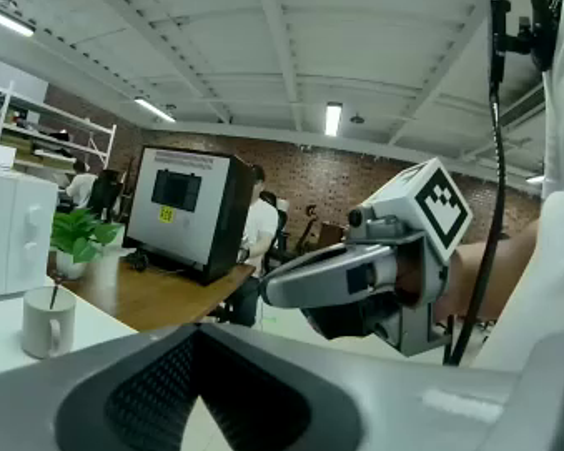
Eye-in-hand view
Operator: Give me the range from the camera to pixel (137, 10).
1) 1.86 meters 2) 1.04 meters
Robot: 1) 1.86 meters
Operator: How far does pixel (130, 222) sit from pixel (157, 0)?
1) 12.02 meters 2) 5.49 meters 3) 2.50 meters 4) 1.14 meters
Robot: 3) 2.50 meters
Operator: Pixel (386, 317) from pixel (193, 45), distance?
1) 1.66 meters 2) 3.55 meters
Robot: 2) 3.55 meters
